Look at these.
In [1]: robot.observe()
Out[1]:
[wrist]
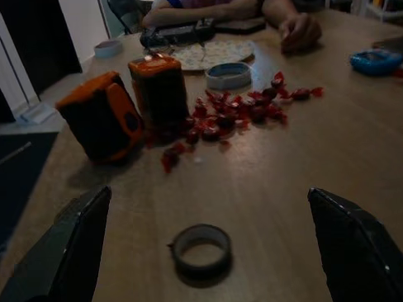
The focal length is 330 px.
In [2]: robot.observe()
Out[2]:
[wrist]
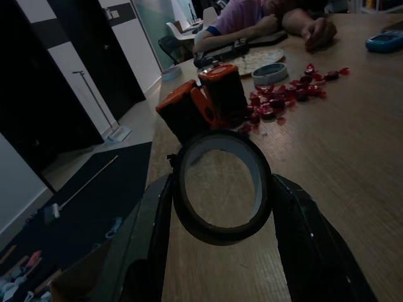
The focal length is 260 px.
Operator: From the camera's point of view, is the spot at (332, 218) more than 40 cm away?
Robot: Nope
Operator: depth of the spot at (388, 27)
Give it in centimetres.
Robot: Somewhere near 56.1 cm.
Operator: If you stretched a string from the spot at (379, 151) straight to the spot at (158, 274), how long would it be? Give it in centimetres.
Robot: Roughly 29.1 cm in a straight line.
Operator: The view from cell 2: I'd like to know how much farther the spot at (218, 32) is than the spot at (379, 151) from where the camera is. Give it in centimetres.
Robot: That's about 68.5 cm.
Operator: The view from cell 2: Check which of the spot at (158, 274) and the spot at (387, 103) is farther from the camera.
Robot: The spot at (387, 103) lies farther out.
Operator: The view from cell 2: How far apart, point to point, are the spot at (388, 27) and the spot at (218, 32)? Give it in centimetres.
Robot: My estimate is 55.8 cm.
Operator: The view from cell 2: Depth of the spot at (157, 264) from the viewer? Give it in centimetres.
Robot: The spot at (157, 264) sits about 7.1 cm away.
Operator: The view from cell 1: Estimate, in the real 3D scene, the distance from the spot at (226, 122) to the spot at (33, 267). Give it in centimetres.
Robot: It's about 37.8 cm.
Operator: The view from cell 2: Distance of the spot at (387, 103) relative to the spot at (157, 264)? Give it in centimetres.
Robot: Somewhere around 39.5 cm.
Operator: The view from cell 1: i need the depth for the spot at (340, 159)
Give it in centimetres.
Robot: I'd say 34.2 cm.
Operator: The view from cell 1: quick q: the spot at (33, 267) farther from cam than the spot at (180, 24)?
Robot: Nope
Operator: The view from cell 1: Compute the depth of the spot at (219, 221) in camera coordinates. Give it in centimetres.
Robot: Somewhere near 29.0 cm.
